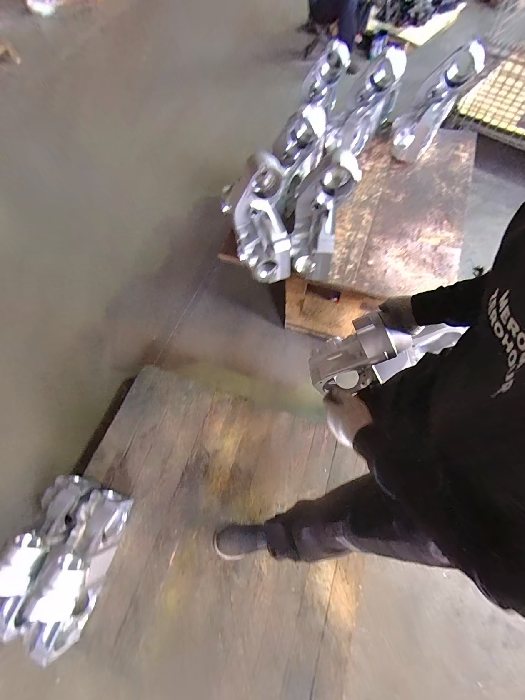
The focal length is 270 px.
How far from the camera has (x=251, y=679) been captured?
904 millimetres

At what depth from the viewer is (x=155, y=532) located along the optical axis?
109.2 cm

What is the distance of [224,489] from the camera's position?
3.685 feet

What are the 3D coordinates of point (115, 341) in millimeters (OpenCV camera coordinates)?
(-956, -53, 1733)

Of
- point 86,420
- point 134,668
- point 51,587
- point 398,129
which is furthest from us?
point 86,420

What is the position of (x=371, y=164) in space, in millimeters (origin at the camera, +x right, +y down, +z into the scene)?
(547, -928, 1334)

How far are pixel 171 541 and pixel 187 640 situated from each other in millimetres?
307

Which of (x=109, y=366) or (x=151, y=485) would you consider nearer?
(x=151, y=485)

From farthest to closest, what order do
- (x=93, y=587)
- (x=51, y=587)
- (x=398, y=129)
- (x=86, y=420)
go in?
(x=86, y=420) → (x=398, y=129) → (x=93, y=587) → (x=51, y=587)

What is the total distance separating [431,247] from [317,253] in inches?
21.64

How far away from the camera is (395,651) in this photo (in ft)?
3.31

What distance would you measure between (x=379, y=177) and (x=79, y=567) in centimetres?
195.5

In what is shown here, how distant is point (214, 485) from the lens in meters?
1.13

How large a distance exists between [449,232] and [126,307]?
179.1 centimetres

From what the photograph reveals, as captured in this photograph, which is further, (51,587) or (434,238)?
(434,238)

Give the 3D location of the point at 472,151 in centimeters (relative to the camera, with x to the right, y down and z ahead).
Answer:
(103.5, -97.8, 131.4)

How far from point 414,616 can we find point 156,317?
6.633ft

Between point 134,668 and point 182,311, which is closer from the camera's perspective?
point 134,668

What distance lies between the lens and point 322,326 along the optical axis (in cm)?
140.1

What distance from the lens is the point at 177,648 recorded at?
0.94 m

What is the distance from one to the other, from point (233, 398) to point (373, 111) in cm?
149.3

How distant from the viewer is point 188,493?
113.6 cm

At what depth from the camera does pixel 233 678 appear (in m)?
0.91
